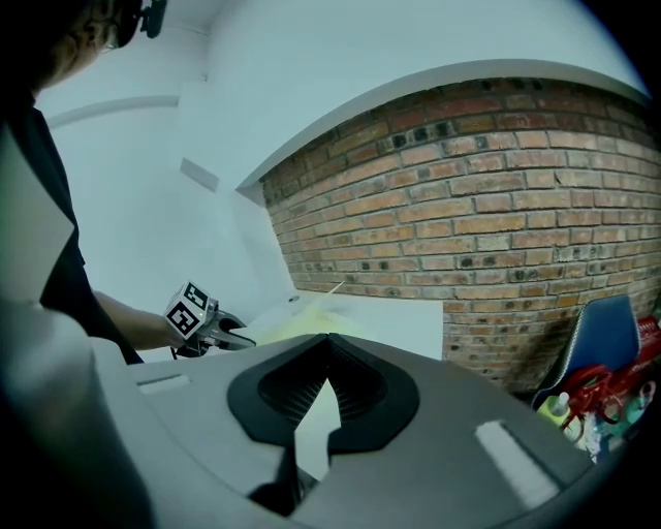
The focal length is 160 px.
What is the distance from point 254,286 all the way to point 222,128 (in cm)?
90.5

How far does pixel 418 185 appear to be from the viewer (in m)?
0.42

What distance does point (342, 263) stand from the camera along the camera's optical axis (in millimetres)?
689

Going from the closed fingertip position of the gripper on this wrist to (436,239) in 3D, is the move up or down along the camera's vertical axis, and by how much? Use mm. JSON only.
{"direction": "up", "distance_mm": 114}

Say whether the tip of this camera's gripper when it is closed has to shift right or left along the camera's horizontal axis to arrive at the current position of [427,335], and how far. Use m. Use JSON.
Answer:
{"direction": "right", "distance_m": 0.288}

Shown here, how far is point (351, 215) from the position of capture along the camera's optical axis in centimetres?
58.1

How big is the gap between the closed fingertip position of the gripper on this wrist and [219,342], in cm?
28.8

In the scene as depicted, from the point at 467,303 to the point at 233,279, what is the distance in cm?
110.1

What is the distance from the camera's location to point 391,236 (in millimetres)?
524

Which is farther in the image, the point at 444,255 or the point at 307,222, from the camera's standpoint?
the point at 307,222

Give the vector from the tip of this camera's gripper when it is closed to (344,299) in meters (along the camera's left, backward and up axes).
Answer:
(-0.067, -0.612, -0.140)

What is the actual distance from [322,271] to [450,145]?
0.71 metres

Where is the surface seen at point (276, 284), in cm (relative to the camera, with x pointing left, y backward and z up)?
(32.7, -88.4, -15.6)

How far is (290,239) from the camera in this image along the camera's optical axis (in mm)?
818

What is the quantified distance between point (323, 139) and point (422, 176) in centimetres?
38.5

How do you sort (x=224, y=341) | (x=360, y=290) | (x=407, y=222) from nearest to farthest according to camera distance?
(x=224, y=341) < (x=407, y=222) < (x=360, y=290)

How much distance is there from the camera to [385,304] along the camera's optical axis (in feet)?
1.95

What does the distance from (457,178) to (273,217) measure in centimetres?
84.4

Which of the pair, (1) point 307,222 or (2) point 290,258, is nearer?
(1) point 307,222

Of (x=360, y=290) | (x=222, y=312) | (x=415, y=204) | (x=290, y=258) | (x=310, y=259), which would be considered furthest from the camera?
(x=290, y=258)

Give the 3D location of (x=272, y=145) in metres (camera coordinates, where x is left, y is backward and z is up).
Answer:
(0.212, -0.464, 0.403)

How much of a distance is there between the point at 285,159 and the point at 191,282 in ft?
2.11

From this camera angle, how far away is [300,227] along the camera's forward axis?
2.458 ft

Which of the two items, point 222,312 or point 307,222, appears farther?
point 307,222

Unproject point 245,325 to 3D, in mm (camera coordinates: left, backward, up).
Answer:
(209, -332, -164)

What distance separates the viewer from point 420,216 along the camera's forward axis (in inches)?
17.63

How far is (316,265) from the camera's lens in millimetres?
780
